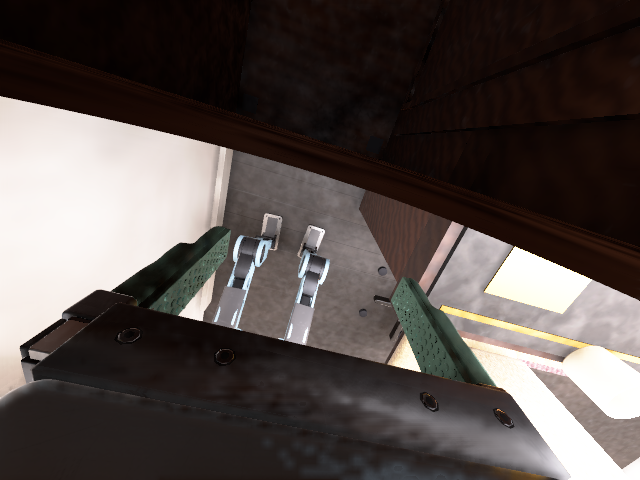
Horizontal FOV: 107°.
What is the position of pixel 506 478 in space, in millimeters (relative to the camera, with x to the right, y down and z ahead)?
(37, 47, 47)

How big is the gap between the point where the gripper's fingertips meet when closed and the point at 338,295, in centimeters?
130.1

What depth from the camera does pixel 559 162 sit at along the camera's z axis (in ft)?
0.89

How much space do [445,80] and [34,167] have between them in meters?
0.84

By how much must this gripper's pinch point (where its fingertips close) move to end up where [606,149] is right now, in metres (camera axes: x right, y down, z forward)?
(0.279, -0.105, 0.077)

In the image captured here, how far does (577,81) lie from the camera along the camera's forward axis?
0.858 feet

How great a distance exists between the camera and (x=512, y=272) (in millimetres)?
450

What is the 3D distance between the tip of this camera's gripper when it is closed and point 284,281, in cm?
126.2

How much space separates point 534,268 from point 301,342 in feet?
1.88

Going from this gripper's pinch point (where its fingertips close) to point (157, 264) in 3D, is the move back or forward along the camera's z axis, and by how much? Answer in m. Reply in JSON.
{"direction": "back", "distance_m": 0.058}

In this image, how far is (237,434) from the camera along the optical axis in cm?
4.0

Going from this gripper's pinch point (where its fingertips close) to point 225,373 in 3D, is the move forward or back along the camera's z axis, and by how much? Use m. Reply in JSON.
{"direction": "back", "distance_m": 0.102}

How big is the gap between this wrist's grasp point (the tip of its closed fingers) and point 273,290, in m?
1.31

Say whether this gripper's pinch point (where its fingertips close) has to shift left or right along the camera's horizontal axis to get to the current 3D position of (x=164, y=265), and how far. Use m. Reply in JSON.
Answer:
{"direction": "left", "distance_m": 0.059}

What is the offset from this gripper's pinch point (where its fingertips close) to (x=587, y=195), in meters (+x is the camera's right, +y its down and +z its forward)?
(0.267, -0.061, 0.082)

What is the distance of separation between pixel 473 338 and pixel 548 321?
149 millimetres

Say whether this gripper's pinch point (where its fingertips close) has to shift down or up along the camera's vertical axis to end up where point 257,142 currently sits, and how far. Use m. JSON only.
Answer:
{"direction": "up", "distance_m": 0.029}

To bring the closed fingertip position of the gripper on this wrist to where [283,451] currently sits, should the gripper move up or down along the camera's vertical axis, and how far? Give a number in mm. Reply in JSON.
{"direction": "down", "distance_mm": 19}

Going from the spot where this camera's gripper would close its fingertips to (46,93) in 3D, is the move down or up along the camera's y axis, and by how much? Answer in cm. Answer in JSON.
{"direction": "up", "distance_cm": 2.7}

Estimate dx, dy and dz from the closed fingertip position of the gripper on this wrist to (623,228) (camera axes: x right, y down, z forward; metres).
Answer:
(0.260, -0.027, 0.049)
